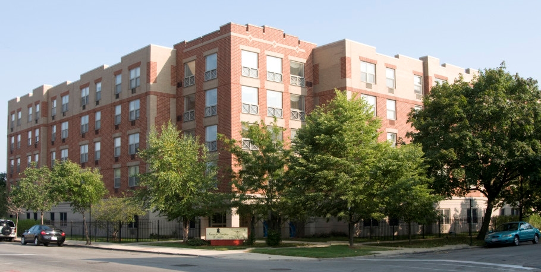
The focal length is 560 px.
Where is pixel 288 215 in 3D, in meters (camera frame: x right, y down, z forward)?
(1.08, 4.94, 34.62)

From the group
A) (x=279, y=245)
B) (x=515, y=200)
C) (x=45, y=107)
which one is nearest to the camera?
(x=279, y=245)

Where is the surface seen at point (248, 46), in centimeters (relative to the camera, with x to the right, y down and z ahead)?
(-162, -673, 4184)

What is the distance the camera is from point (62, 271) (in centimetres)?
1928

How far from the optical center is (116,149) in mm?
48969

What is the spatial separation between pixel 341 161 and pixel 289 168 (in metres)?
4.00

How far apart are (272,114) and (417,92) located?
560 inches

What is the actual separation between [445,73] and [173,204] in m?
28.8

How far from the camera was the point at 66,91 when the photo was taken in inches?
2242

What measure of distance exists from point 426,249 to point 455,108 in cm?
924

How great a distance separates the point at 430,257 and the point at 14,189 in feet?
127

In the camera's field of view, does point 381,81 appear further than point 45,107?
No

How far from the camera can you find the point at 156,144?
35.0 metres

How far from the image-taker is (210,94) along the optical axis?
42.7 m

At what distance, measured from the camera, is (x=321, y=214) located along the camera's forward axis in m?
31.3

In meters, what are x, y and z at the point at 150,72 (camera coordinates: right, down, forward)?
(-9.56, -5.03, 44.47)

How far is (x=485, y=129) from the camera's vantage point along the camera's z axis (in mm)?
35281

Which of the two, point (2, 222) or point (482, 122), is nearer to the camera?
point (482, 122)

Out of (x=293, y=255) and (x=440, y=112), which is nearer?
(x=293, y=255)

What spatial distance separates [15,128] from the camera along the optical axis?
67500 millimetres

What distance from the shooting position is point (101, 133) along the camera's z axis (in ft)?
167

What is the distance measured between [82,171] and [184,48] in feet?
42.5

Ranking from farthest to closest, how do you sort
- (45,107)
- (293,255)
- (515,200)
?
1. (45,107)
2. (515,200)
3. (293,255)
